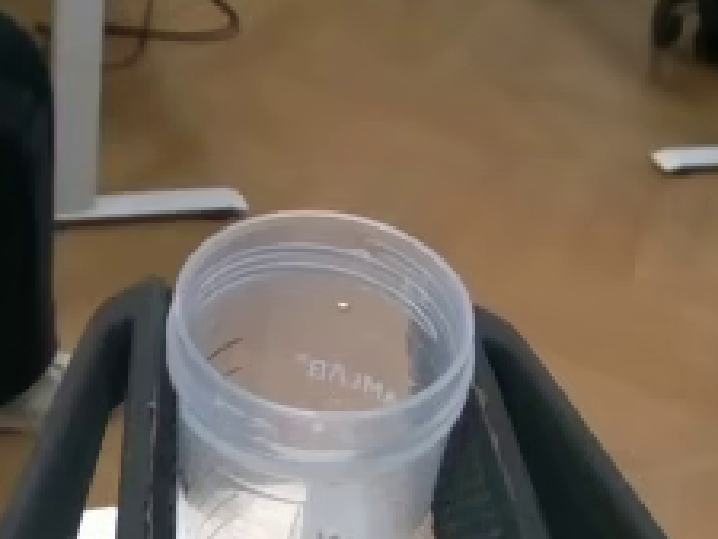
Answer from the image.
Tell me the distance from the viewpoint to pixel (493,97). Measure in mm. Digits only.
2297

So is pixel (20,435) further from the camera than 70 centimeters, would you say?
Yes

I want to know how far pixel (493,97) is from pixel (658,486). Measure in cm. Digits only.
108.4

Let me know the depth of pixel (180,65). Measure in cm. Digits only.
214.6

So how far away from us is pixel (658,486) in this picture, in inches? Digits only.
56.8

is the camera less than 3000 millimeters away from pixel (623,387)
Yes

